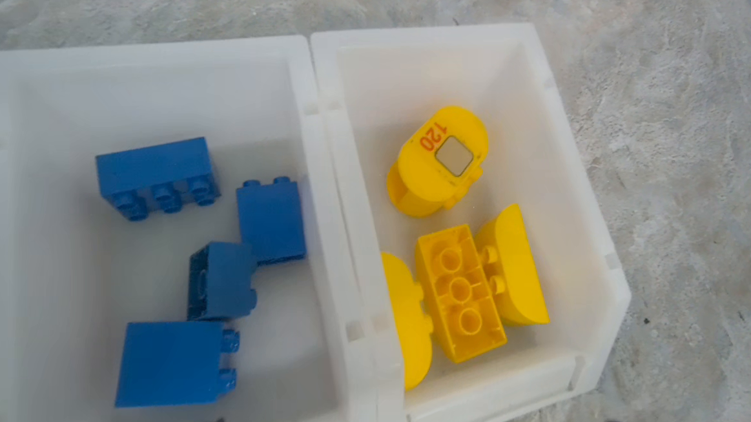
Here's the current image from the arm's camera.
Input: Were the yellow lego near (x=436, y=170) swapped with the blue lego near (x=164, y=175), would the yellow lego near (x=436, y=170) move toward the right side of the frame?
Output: no
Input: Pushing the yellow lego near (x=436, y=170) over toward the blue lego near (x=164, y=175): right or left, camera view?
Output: left
